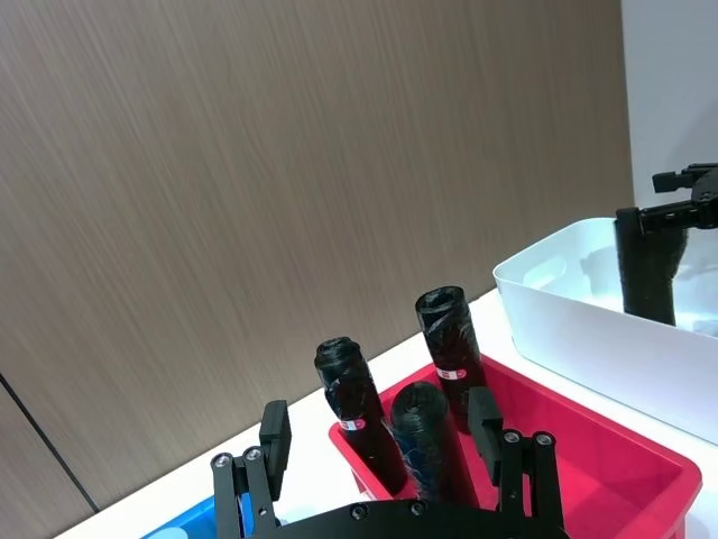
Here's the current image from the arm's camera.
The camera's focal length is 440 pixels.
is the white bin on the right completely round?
no, it's roughly rectangular with rounded corners.

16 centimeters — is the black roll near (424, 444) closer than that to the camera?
No.

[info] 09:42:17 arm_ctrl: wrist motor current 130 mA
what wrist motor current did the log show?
130 mA

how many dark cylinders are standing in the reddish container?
there are three.

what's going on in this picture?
a black gripper is in front of a red bin with dark plastic-wrapped cylinders standing in it, while another gripper at the right holds a dark object over a white bin.

